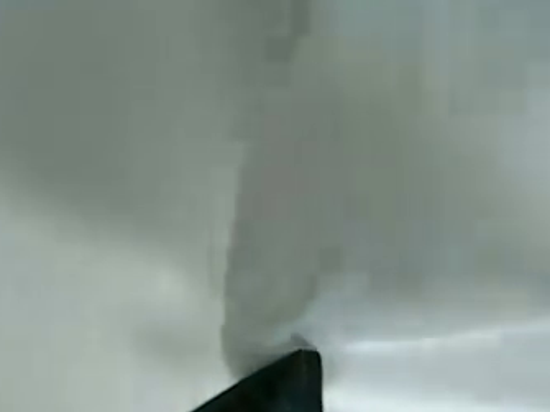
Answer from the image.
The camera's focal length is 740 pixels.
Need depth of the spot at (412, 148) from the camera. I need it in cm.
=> Approx. 11.7cm.
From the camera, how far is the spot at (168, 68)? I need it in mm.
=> Approx. 113mm.
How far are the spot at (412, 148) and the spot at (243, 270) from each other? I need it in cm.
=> Approx. 3.9cm.
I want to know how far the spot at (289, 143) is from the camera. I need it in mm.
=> Approx. 119mm.
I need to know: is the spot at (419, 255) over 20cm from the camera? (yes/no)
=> No.
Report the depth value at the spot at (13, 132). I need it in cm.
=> Approx. 12.4cm.
